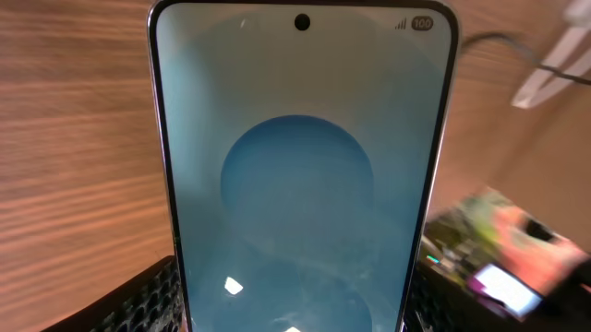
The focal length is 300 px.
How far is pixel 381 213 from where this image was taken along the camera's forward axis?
0.274 ft

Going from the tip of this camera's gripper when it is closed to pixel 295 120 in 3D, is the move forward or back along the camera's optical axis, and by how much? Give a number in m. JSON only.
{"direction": "back", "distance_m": 0.020}

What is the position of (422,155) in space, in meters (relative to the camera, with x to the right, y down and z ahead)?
(0.033, -0.003, 0.077)

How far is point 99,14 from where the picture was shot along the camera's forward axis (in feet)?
0.288

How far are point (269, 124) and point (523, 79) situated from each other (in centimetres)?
39.9

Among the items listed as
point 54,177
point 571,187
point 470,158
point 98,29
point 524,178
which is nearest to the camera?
point 98,29

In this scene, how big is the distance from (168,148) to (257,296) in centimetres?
5.3

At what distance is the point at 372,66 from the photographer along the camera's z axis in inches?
2.75

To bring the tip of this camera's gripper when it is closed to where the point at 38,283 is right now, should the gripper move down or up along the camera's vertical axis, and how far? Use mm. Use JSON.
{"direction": "down", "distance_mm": 23}

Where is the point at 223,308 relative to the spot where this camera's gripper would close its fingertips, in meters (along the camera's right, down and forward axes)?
(-0.022, 0.012, 0.000)

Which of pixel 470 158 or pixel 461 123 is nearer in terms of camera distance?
pixel 461 123

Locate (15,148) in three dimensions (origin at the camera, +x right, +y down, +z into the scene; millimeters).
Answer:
(-94, -6, 99)

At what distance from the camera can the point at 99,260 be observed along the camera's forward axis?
156 millimetres

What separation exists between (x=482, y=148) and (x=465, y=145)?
0.084 meters

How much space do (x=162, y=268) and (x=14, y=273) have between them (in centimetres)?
10.4

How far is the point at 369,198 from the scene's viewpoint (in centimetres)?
8.2

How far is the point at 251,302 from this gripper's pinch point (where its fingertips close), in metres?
0.016

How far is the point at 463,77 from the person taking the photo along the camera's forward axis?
10.00 inches

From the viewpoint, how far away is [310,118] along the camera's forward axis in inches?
2.95

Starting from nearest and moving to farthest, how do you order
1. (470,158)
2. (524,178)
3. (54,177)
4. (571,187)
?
(54,177)
(470,158)
(571,187)
(524,178)

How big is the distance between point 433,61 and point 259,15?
41 millimetres

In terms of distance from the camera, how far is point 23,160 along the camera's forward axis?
0.336 ft

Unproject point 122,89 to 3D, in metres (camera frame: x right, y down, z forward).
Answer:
(-0.062, -0.028, 0.106)

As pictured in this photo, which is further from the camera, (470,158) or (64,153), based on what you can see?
(470,158)

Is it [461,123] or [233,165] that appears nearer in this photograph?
[233,165]

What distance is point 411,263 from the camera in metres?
0.089
